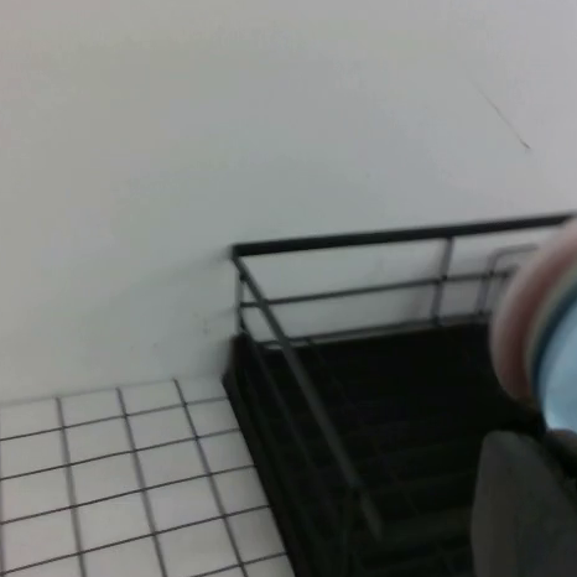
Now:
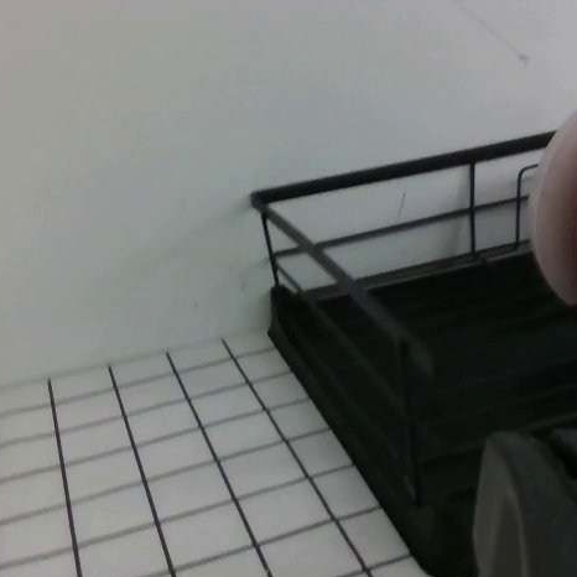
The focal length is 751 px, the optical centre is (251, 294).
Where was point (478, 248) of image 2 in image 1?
[439, 314]
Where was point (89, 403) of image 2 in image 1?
[34, 444]
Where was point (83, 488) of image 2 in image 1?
[18, 556]
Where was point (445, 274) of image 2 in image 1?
[405, 336]
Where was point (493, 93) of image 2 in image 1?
[480, 173]
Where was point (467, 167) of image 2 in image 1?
[444, 240]
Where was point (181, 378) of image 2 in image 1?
[130, 423]
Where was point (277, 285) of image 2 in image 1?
[239, 334]
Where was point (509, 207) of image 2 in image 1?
[476, 281]
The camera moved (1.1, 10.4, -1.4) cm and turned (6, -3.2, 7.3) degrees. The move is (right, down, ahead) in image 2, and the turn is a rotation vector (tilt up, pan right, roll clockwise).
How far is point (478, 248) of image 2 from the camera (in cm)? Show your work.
Same point in image 1: (439, 314)
Lens distortion: small
Without the rotation = (439, 314) rotated by (-6, 3.2, -7.3) degrees = (492, 367)
Shift in y = 367 − 248 = 119 px
Pixels from centre = 367 − 294 = 73 px
Depth = (focal length × move down − pixels from centre × move ahead) / shift = (751 × 10.4 − 73 × (-1.4)) / 119 = (7810.4 − (-102.2)) / 119 = 7912.6 / 119 = 66.5 cm
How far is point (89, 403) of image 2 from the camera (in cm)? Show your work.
Same point in image 1: (34, 444)
Lens distortion: small
Without the rotation = (34, 444) rotated by (-6, 3.2, -7.3) degrees = (99, 549)
Shift in y = 549 − 403 = 146 px
Pixels from centre = 549 − 294 = 255 px
Depth = (focal length × move down − pixels from centre × move ahead) / shift = (751 × 10.4 − 255 × (-1.4)) / 146 = (7810.4 − (-357)) / 146 = 8167.4 / 146 = 55.9 cm
